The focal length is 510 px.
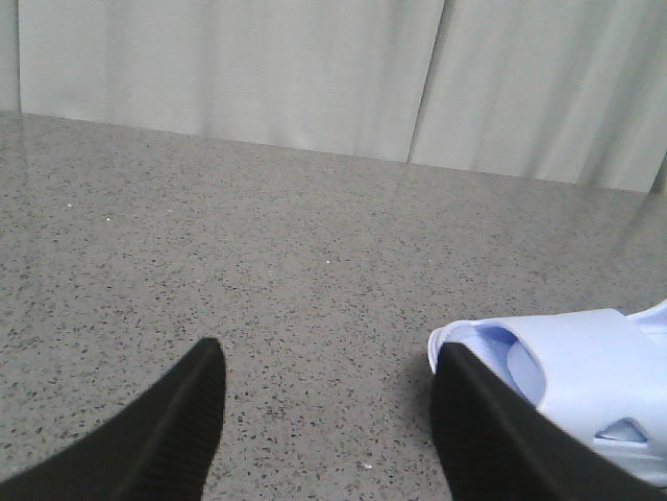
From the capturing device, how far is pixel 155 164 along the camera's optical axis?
48.9 cm

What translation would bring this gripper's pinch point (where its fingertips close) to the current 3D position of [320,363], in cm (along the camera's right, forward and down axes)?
(-0.8, 18.3, 4.5)

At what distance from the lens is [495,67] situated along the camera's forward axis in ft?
2.031

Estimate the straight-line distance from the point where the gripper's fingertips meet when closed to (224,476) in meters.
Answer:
0.141

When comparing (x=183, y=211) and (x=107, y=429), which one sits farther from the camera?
(x=183, y=211)

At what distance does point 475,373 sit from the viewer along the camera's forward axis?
0.098m

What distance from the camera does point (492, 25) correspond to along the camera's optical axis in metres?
0.591

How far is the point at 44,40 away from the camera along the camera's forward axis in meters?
0.499

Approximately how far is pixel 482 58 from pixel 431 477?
498 millimetres

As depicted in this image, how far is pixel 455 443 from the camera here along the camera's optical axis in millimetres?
98

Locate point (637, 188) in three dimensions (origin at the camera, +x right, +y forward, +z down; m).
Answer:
(0.441, 0.755, -0.060)

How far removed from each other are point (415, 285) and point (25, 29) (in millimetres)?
436

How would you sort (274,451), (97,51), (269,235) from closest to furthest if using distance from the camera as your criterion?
(274,451), (269,235), (97,51)

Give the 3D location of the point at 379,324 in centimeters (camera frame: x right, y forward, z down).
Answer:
(3.1, 34.5, 6.3)

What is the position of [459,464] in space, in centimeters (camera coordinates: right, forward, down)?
(2.3, 9.7, 4.4)

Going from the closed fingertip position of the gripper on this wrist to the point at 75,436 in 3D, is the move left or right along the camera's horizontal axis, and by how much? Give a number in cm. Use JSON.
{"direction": "left", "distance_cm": 11.3}

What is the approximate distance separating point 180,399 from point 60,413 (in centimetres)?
19.2

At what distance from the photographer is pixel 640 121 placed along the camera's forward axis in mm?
703

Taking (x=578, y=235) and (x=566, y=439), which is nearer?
(x=566, y=439)

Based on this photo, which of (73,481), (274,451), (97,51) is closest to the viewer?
(73,481)

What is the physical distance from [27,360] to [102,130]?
0.328 metres

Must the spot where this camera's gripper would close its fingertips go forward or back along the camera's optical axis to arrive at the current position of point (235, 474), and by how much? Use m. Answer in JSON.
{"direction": "forward", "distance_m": 0.112}

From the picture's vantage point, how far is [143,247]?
1.194 feet

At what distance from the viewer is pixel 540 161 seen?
0.706 m

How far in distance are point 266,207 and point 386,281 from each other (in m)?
0.135

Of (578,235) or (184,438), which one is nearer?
(184,438)

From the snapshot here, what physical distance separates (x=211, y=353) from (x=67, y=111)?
527mm
